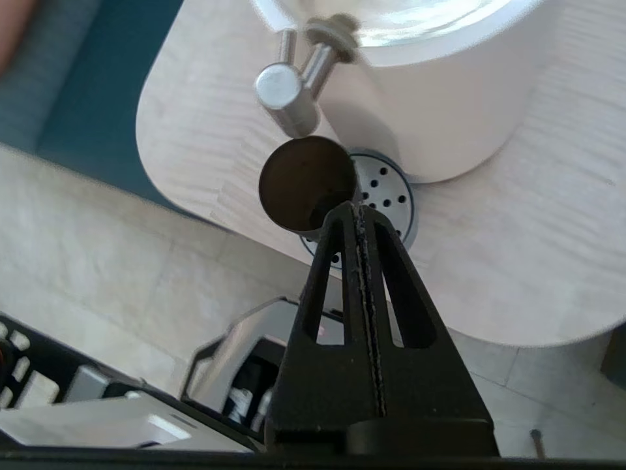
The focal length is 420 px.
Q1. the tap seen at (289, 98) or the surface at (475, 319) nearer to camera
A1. I'd say the tap seen at (289, 98).

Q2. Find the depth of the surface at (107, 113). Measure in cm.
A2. That's 99.7 centimetres.

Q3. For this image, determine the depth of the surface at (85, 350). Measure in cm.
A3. The camera is 149.8 centimetres from the surface at (85, 350).

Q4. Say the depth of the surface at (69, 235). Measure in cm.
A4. The depth is 161.5 centimetres.

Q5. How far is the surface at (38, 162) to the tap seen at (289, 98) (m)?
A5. About 1.912 metres, straight-line.

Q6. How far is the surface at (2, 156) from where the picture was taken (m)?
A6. Approximately 1.818 metres.

